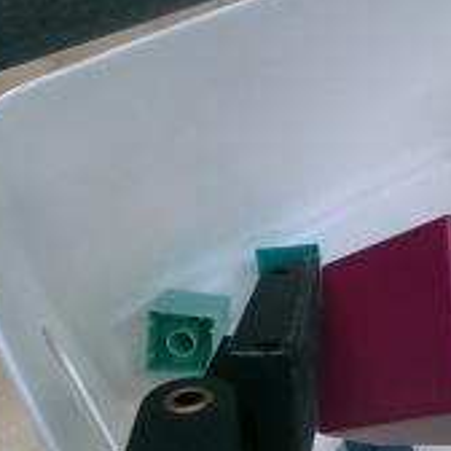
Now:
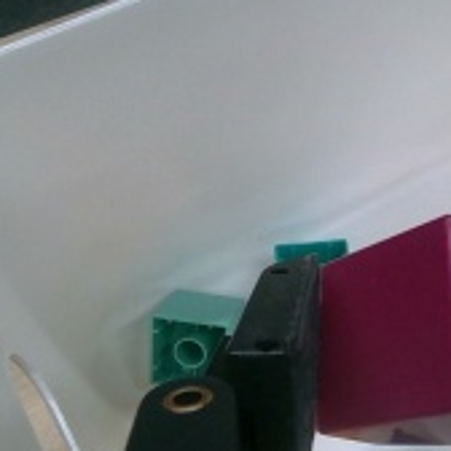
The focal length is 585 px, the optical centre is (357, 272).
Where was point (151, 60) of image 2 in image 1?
[158, 85]
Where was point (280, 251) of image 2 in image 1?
[260, 253]
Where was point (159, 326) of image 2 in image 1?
[154, 318]
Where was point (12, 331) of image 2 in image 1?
[39, 309]
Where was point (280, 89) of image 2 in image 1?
[261, 111]
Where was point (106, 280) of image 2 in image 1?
[108, 277]
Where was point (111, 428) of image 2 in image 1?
[115, 408]
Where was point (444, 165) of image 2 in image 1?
[404, 179]
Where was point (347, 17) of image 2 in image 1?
[317, 51]
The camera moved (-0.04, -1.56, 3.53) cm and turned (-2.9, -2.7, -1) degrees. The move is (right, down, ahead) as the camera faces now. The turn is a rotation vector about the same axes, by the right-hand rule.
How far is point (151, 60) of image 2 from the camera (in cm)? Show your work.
In image 1: (158, 85)
Lens distortion: small
Corrected for the turn = (158, 85) rotated by (2.9, 2.7, 1) degrees = (189, 52)
Shift in x = 189 - 151 = 38 px
Pixels from centre = 189 - 357 = -168 px
Depth = (focal length * move right - pixels from centre * move ahead) / shift = (585 * (-0.04) - (-168) * 3.53) / 38 = (-23.4 - (-593.04)) / 38 = 569.64 / 38 = 15.0 cm
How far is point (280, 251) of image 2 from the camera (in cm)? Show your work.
In image 1: (260, 253)
Lens distortion: small
Corrected for the turn = (260, 253) rotated by (2.9, 2.7, 1) degrees = (288, 222)
Shift in y = 222 - 251 = -29 px
Pixels from centre = 222 - 272 = -50 px
Depth = (focal length * move down - pixels from centre * move ahead) / shift = (585 * (-1.56) - (-50) * 3.53) / (-29) = (-912.6 - (-176.5)) / (-29) = -736.1 / (-29) = 25.4 cm
